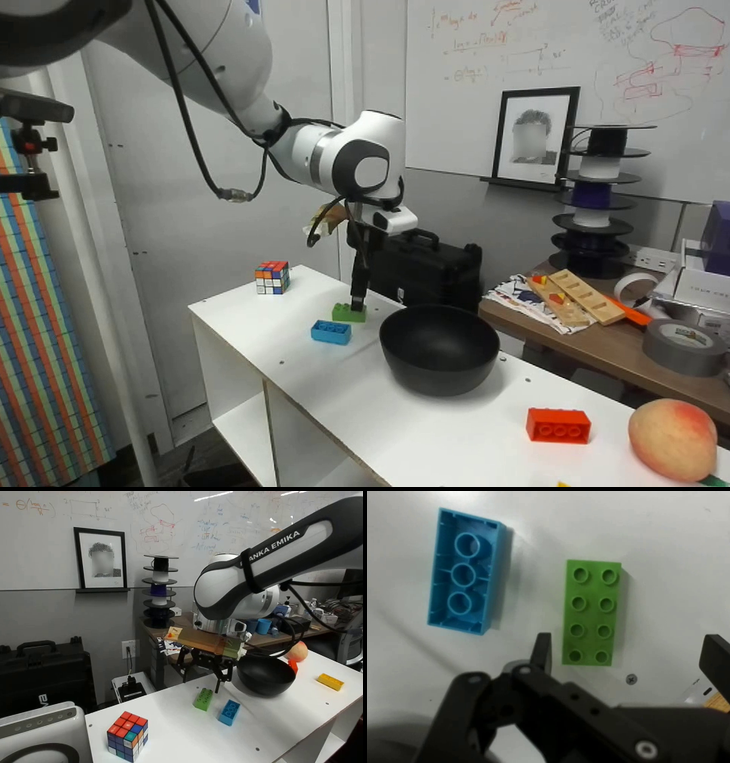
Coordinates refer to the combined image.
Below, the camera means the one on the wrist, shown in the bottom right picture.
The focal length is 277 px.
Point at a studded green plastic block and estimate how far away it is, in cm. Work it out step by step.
Pixel: (592, 618)
Opposite edges: (590, 665), (595, 561)
Size in pixels = sqrt((595 - 590)^2 + (665 - 561)^2) = 104 px
Actual size: about 6.5 cm
Distance = focal length * actual size / size in pixels = 277 * 6.5 / 104 = 17.3 cm
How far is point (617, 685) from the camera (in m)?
0.199
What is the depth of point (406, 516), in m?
0.166
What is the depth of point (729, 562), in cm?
18.2
